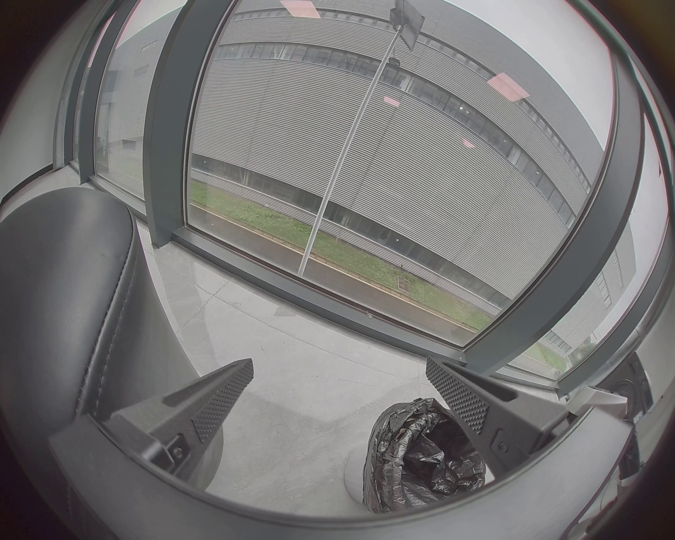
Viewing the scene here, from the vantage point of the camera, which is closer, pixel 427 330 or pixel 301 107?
pixel 301 107

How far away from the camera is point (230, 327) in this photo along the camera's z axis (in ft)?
1.50

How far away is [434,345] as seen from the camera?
2.216ft

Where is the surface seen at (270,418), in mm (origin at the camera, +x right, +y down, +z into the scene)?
(-156, 342, 333)

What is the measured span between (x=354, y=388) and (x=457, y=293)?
47.1 cm

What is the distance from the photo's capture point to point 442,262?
0.53m

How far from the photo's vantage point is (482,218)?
0.43 metres

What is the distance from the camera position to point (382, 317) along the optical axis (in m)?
0.68

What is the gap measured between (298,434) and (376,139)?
747 millimetres

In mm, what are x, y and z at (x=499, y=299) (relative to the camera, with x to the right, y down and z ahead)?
(612, 109, 547)

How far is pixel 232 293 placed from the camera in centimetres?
54.9

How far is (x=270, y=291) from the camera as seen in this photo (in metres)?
0.61

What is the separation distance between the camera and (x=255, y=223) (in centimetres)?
57.1

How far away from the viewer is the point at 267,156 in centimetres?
45.5

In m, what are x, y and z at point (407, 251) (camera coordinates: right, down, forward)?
(0.214, -0.057, 0.533)

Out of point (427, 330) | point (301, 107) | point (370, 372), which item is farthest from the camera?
point (427, 330)

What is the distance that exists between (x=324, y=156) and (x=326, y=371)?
23.80 inches

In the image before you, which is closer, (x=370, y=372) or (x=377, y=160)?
(x=377, y=160)

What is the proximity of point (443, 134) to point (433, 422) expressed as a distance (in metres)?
0.62

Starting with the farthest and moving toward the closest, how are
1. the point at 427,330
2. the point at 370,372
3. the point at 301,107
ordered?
the point at 427,330 → the point at 370,372 → the point at 301,107

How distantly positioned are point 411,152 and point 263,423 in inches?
29.11

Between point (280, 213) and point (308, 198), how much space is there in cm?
10.8
